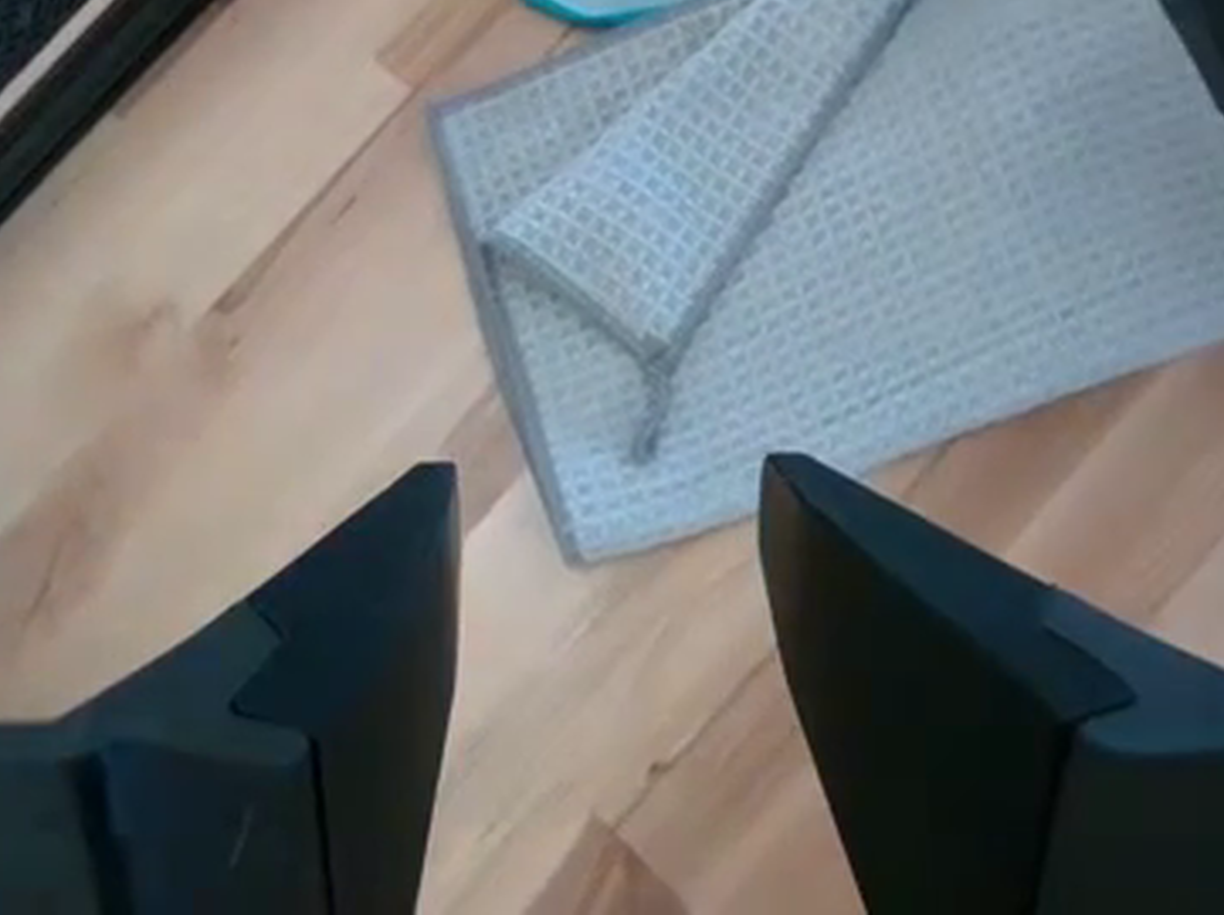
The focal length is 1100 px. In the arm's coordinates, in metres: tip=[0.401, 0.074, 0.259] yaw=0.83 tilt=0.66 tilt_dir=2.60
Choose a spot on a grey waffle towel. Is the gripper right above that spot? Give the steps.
Grey waffle towel: at (934, 205)
Going straight down, the gripper lands at: (660, 606)
Offset right in the image ≈ 0.099 m
Offset up in the image ≈ 0.131 m
Image right, in the arm's axes = (cos(yaw), sin(yaw)) = (cos(0.83), sin(0.83)) = (0.675, 0.738)
Image up, in the arm's axes = (-sin(yaw), cos(yaw)) = (-0.738, 0.675)
Move = offset right * image right + offset up * image up = 0.099 * (0.675, 0.738) + 0.131 * (-0.738, 0.675) = (-0.030, 0.161) m
Goal = tip + move = (0.401, 0.074) + (-0.030, 0.161) = (0.371, 0.235) m
Length of the move = sqrt((-0.030)^2 + 0.161^2) = 0.164 m
Lined up (within 0.02 m)? 0.164 >= 0.02, so no
